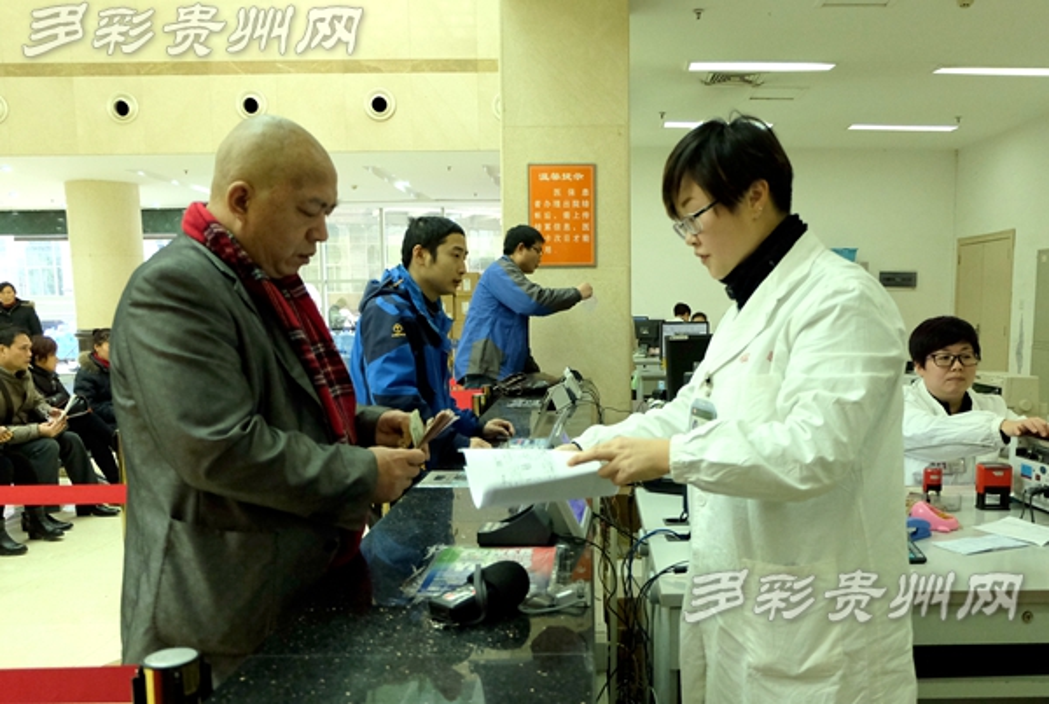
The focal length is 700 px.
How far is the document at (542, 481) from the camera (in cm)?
108.0
